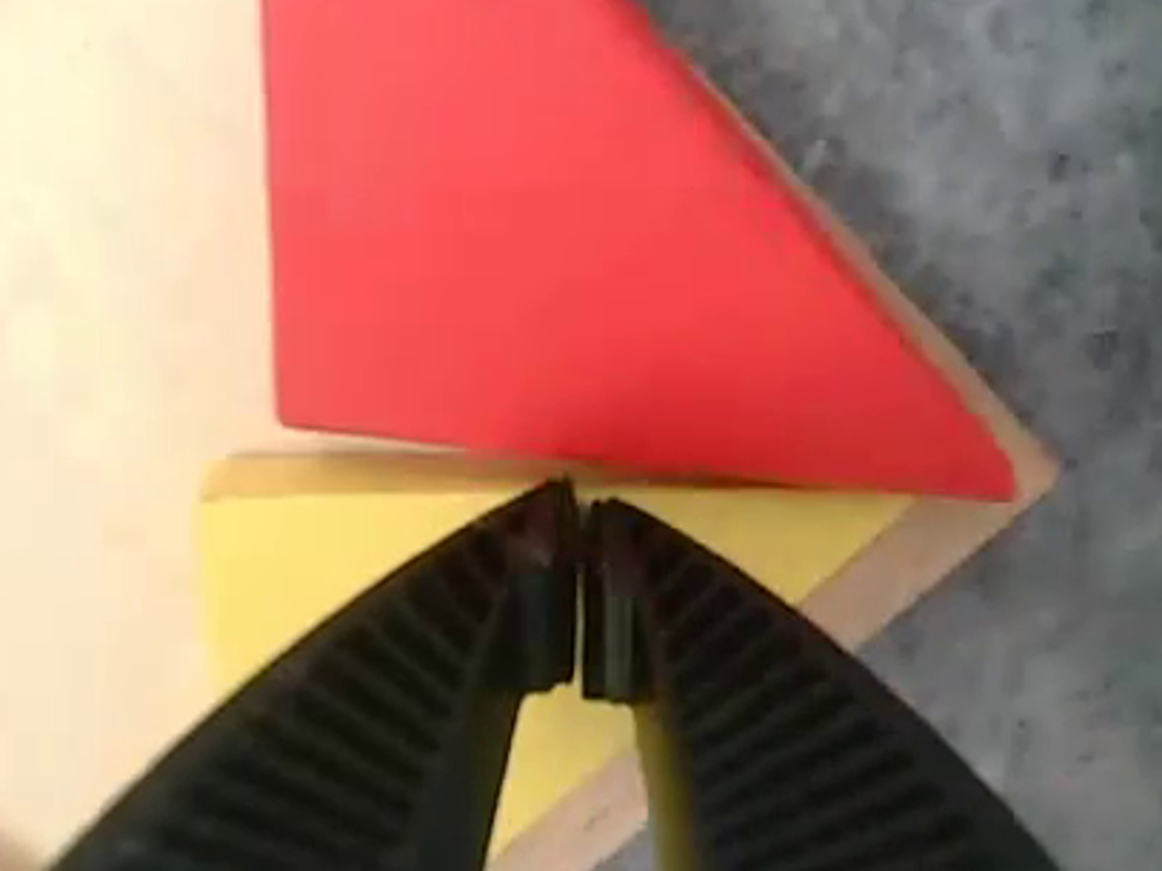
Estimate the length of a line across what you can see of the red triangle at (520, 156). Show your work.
Actual size ≈ 4.4 cm
Edge pixels: (275, 365), (658, 40)
Apparent size = √((658 - 275)² + (365 - 40)²) = 502 px
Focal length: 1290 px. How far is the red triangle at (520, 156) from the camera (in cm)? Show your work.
Depth = focal length × actual size / apparent size = 1290 × 4.4 / 502 = 11.3 cm
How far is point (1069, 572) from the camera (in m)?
0.141
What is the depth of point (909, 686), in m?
0.145
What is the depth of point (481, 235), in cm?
11.2
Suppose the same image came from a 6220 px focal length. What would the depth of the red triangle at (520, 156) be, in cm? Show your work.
Depth = focal length × actual size / apparent size = 6220 × 4.4 / 502 = 54.5 cm
